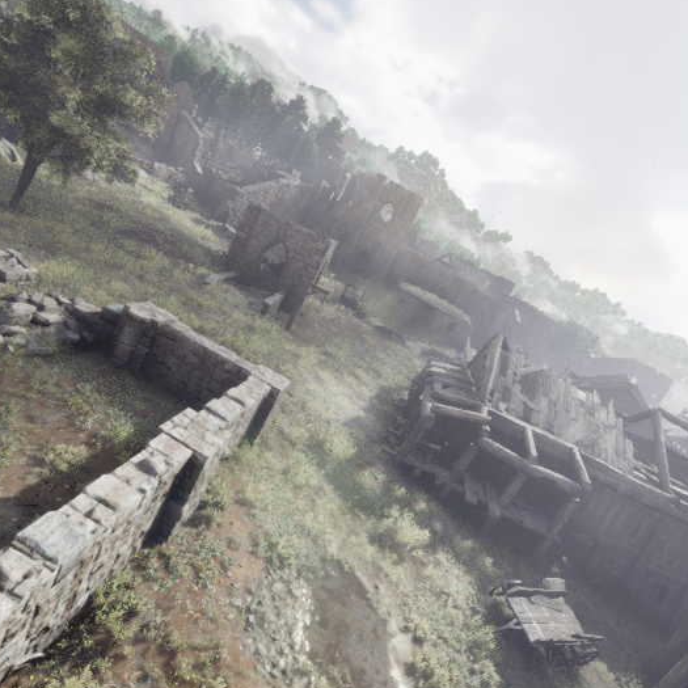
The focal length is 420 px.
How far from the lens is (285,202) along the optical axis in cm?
4514

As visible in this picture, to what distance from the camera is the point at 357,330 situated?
3468cm

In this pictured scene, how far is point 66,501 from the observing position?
9524 mm

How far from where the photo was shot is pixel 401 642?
10.7 meters

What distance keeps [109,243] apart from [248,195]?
69.3 feet

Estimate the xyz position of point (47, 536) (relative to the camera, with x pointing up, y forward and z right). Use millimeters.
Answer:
(-2698, 6081, -4127)

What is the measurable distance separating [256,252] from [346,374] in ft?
35.3

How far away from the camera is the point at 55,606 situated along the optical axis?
6483 millimetres

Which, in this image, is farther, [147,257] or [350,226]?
[350,226]

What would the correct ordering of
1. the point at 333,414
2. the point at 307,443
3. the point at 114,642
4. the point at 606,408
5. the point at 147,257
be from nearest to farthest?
the point at 114,642 → the point at 307,443 → the point at 333,414 → the point at 606,408 → the point at 147,257

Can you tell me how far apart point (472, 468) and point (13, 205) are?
81.1 feet

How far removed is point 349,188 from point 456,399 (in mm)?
44347

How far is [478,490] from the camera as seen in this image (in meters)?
17.9

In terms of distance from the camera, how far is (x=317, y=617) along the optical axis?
10.2 meters

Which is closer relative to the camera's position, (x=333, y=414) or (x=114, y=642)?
(x=114, y=642)

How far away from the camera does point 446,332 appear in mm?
41516

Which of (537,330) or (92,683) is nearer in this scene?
(92,683)

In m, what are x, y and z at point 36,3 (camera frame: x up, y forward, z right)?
(13.24, 17.07, -11.91)

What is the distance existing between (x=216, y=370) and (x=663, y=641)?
22.0 m

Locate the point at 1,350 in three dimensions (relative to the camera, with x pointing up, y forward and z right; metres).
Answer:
(-0.19, 12.45, -9.68)

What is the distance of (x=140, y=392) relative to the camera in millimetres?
14042

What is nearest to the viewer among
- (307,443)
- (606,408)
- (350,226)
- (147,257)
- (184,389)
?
(184,389)

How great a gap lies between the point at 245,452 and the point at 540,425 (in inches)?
546
